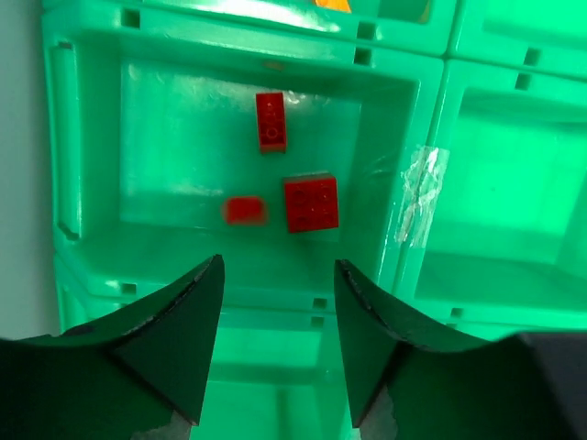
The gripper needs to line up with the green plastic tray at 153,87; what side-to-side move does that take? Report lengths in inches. 3.0 inches to the left.
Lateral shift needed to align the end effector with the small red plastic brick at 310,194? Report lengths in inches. 0.6 inches to the right.
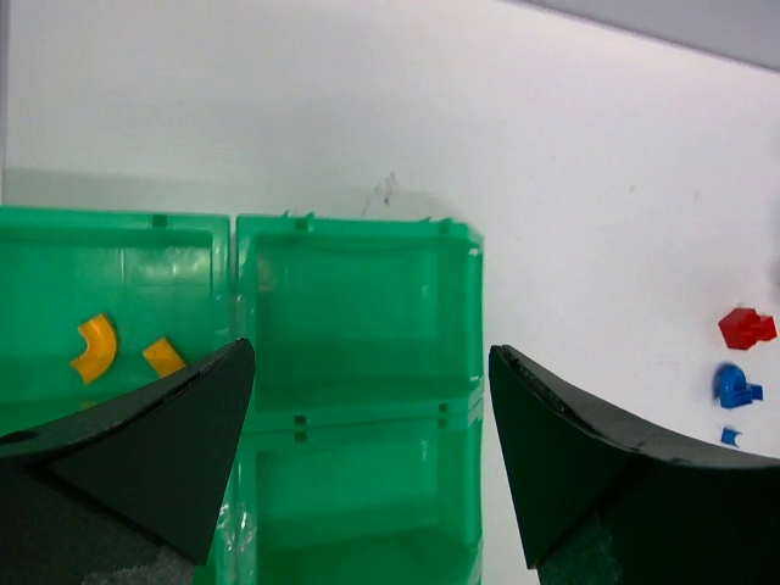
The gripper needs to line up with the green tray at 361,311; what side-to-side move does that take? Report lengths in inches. 0.6 inches to the left.
